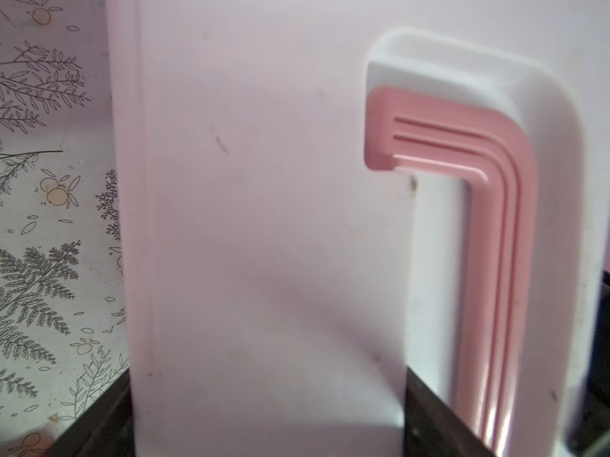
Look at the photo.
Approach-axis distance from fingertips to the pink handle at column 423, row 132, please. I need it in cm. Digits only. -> 1.5
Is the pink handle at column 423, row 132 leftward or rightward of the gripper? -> right
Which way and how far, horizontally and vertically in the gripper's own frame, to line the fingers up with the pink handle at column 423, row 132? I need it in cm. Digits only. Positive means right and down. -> 4.0, -7.0
